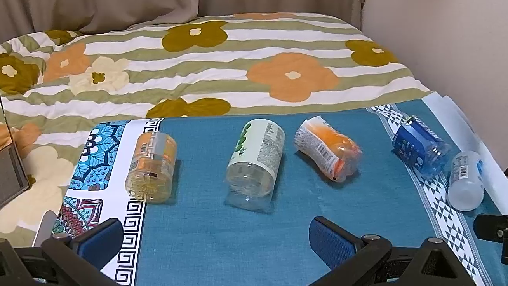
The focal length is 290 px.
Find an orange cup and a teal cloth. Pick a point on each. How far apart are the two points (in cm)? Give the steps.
Orange cup: pixel (326, 148), depth ≈ 35.1 cm
Teal cloth: pixel (221, 242), depth ≈ 33.0 cm
Gap across the image ≈ 17.4 cm
Depth gap = 35.1 - 33.0 = 2.1 cm
Distance = √(gap across the image² + depth gap²) = √(17.4² + 2.1²) = 17.5 cm
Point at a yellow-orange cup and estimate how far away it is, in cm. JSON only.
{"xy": [152, 170], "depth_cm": 33.7}
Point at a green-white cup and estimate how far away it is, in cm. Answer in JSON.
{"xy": [255, 163], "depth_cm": 32.8}
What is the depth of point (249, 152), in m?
0.341
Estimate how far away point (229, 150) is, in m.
0.429
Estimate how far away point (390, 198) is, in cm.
34.6
